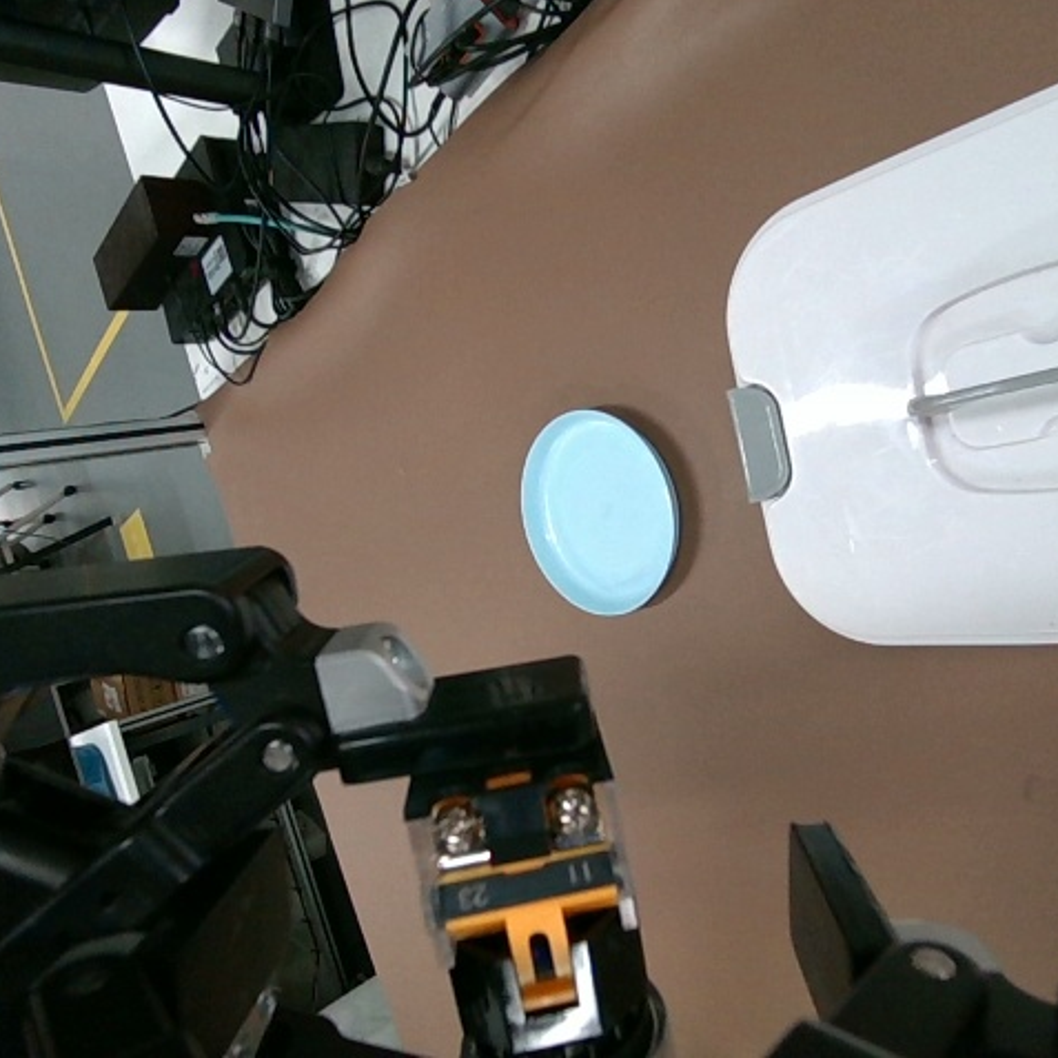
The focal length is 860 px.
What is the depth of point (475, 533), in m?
0.896
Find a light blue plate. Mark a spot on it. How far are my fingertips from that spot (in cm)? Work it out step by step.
Where the fingertips would meet: at (536, 841), depth ≈ 16.4 cm
Light blue plate: at (599, 497), depth ≈ 75.3 cm
Forward = object depth - fingertip depth = 75.3 - 16.4 = 58.9 cm
Right of the fingertips ≈ 1.7 cm
Down from the fingertips ≈ -8.7 cm
Total distance = sqrt(forward^2 + right^2 + down^2) = sqrt(58.9^2 + 1.7^2 + (-8.7)^2) = 59.6 cm
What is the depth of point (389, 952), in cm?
120.3
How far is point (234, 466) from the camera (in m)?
1.240
